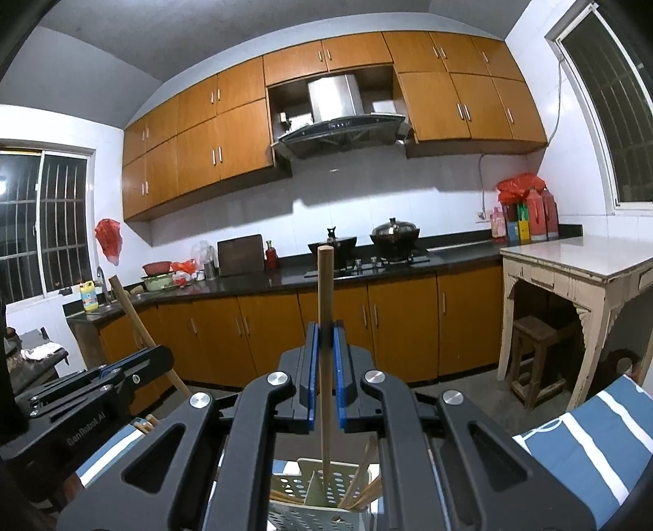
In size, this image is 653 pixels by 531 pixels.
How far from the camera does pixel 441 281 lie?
4.059ft

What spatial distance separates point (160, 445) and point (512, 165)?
2357 millimetres

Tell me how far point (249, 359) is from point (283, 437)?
1.846 feet

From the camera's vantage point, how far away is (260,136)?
1483 millimetres

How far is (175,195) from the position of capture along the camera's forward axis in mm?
1662

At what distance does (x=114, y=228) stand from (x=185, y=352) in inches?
49.71

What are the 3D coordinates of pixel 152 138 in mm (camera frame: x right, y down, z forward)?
(-1545, -1126, 1638)

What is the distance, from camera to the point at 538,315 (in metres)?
0.983

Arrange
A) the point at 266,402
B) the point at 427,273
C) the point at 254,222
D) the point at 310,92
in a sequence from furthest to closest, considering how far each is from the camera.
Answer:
1. the point at 254,222
2. the point at 310,92
3. the point at 427,273
4. the point at 266,402

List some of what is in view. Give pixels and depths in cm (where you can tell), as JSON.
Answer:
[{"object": "worn white side table", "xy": [587, 282]}, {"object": "stove", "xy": [367, 260], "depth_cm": 152.1}]

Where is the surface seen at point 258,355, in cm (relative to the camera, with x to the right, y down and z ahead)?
(-42.6, 57.0, 147.6)

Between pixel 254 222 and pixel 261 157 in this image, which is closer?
pixel 261 157

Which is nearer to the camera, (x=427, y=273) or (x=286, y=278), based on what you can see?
(x=427, y=273)

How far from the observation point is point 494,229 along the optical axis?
1.586 metres

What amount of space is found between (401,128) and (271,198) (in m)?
1.109

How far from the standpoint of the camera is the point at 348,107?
143.2 centimetres

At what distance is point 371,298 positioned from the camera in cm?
131.3

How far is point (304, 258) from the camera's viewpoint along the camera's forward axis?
6.266ft
